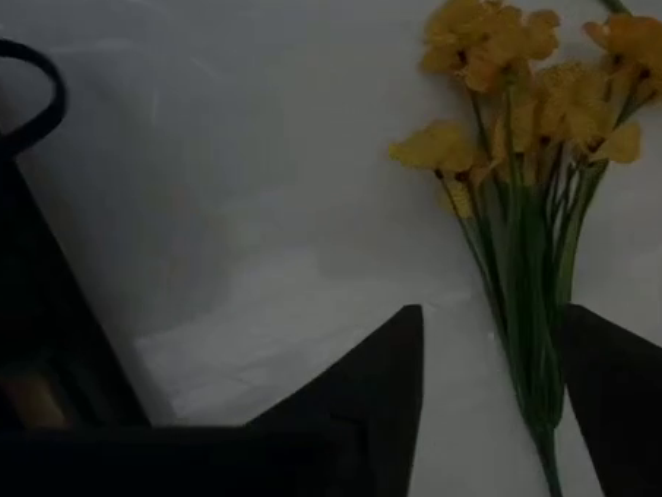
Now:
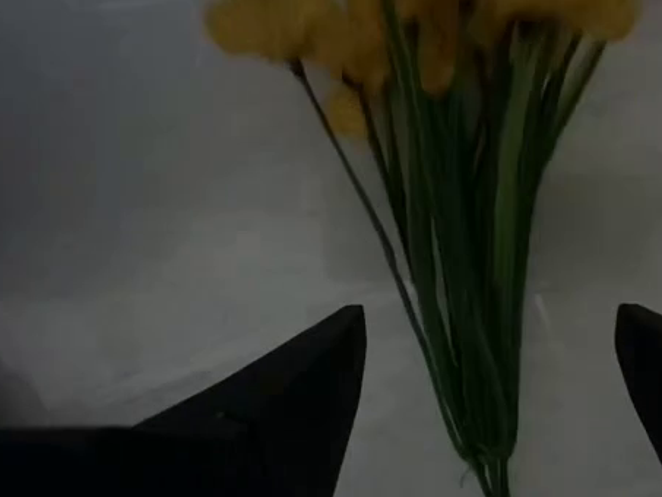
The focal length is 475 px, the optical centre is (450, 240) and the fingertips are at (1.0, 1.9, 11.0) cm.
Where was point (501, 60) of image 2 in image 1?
[555, 167]
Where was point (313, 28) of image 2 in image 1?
[450, 149]
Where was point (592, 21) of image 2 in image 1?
[615, 153]
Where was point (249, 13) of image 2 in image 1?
[421, 144]
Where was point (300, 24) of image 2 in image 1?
[449, 148]
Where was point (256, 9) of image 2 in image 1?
[426, 142]
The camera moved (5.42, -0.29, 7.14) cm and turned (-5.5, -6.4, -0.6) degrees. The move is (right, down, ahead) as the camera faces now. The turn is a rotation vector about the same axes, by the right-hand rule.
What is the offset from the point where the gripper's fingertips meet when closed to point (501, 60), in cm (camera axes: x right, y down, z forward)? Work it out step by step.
Match in image 1: (555, 167)
Lens distortion: small
Corrected for the turn = (555, 167) rotated by (5.5, 6.4, 0.6) degrees = (616, 118)
Disparity in x = 616 - 501 = 115 px
Pixels from centre = 616 - 450 = 166 px
Depth = (focal length * move right - pixels from centre * move ahead) / disparity = (475 * 5.42 - 166 * 7.14) / 115 = (2574.5 - 1185.24) / 115 = 1389.26 / 115 = 12.1 cm
Right of the camera = (x - centre x) * depth / focal length = (501 - 450) * 12.1 / 475 = 1.3 cm
Down from the camera = (y - centre y) * depth / focal length = (60 - 240) * 12.1 / 475 = -4.6 cm
Offset = (right, down, depth) - fingertips = (1.3, -4.6, 12.1) - (1.0, 1.9, 11.0) = (0.3, -6.5, 1.1) cm
Between the fingers? no
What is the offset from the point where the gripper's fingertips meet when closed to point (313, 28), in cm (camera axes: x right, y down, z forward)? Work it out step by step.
Match in image 1: (450, 149)
Lens distortion: small
Corrected for the turn = (450, 149) rotated by (5.5, 6.4, 0.6) degrees = (505, 100)
Disparity in x = 505 - 313 = 192 px
Pixels from centre = 505 - 450 = 55 px
Depth = (focal length * move right - pixels from centre * move ahead) / disparity = (475 * 5.42 - 55 * 7.14) / 192 = (2574.5 - 392.7) / 192 = 2181.8 / 192 = 11.4 cm
Right of the camera = (x - centre x) * depth / focal length = (313 - 450) * 11.4 / 475 = -3.3 cm
Down from the camera = (y - centre y) * depth / focal length = (28 - 240) * 11.4 / 475 = -5.1 cm
Offset = (right, down, depth) - fingertips = (-3.3, -5.1, 11.4) - (1.0, 1.9, 11.0) = (-4.3, -7.0, 0.4) cm
Between the fingers? no
